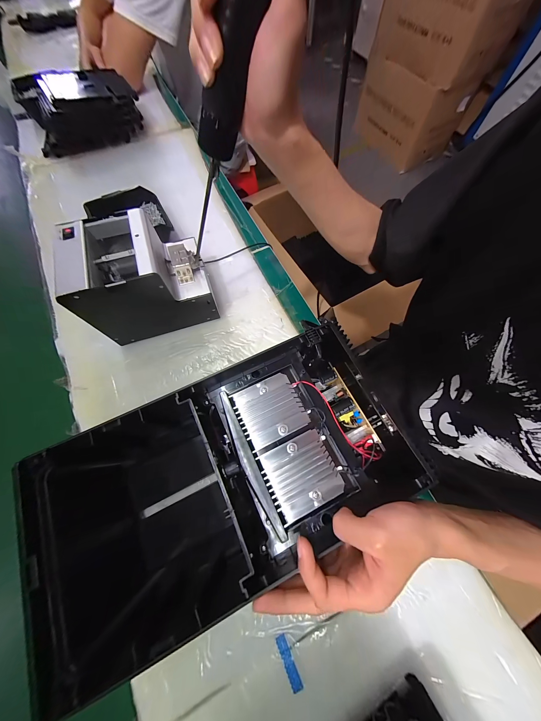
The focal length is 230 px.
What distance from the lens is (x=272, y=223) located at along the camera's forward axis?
3.850ft

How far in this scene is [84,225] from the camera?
0.321 metres

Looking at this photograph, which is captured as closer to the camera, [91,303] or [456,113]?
[91,303]

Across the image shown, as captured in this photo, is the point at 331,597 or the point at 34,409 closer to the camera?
the point at 331,597

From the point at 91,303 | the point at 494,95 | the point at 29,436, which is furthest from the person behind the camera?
the point at 494,95

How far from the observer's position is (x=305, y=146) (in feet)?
0.710

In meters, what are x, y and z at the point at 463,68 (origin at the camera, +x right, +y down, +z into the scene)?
(0.988, -1.499, 1.172)

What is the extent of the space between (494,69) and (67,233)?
232.6cm

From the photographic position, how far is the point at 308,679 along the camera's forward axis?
257 millimetres

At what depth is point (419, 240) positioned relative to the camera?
260 mm

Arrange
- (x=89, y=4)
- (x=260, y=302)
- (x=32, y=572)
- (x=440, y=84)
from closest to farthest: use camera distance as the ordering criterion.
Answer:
(x=32, y=572)
(x=260, y=302)
(x=89, y=4)
(x=440, y=84)

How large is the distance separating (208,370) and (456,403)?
1.156ft

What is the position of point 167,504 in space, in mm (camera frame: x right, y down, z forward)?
(-141, 199, 315)

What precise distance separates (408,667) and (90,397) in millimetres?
548

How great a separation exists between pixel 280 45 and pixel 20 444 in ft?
2.620

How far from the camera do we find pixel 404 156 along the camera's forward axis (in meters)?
1.576

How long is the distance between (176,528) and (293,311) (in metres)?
0.385

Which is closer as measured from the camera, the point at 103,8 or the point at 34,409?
the point at 34,409

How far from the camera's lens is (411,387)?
14.61 inches

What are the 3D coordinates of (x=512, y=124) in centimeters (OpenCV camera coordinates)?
(19.0, -18.5, 17.9)

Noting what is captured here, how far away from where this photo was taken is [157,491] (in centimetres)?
32.7

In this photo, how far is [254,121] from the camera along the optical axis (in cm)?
18.8

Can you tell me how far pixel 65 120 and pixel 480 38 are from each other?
6.008 feet
